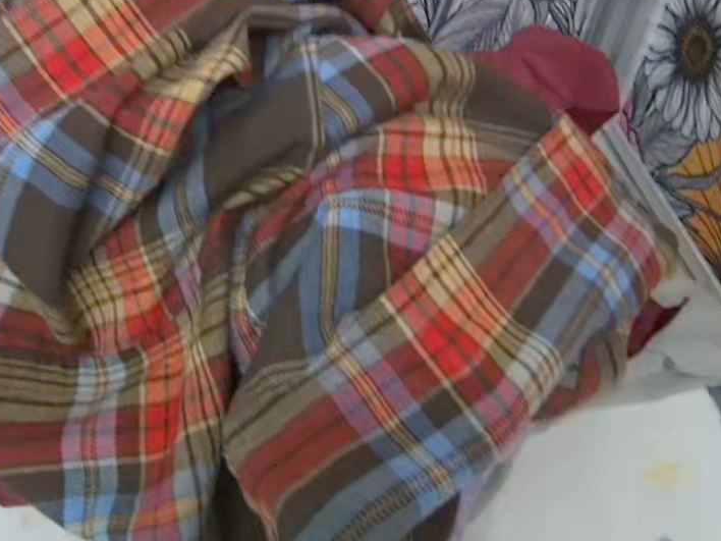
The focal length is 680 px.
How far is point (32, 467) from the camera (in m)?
0.25
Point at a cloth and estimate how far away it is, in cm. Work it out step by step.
Pixel: (273, 257)
Edge pixels: (50, 516), (420, 33)
Span in pixels = √((420 − 50)² + (516 − 33)²) = 608 px
True span ≈ 21.9 cm
Distance = focal length × true span ÷ span in pixels = 680 × 21.9 ÷ 608 = 24.5 cm
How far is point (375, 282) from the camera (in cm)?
22.5
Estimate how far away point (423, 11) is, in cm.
55.5
